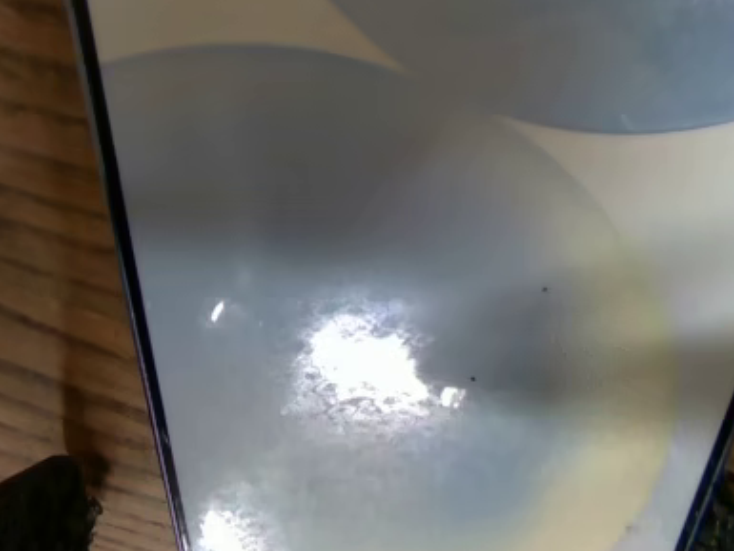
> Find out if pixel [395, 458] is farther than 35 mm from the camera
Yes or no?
Yes
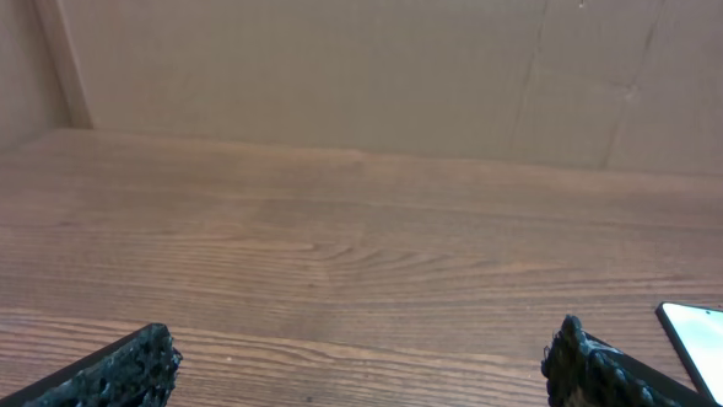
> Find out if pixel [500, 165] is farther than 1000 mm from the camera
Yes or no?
No
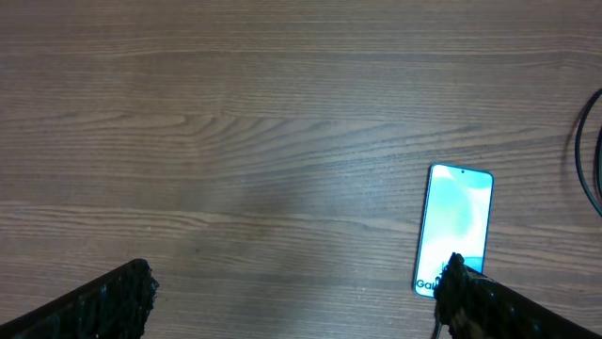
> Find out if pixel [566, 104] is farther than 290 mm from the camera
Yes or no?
Yes
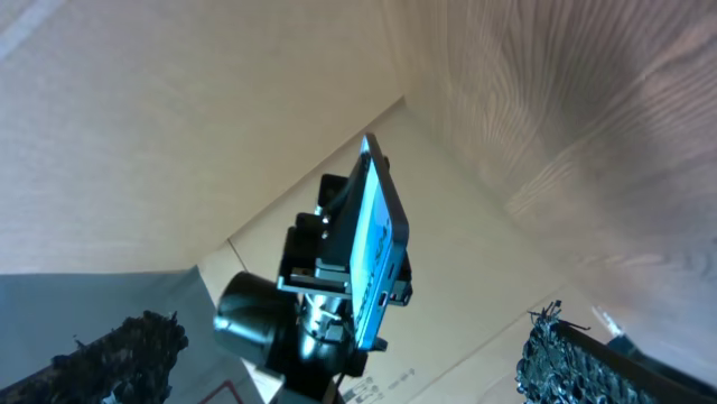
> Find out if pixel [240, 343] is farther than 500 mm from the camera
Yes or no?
No
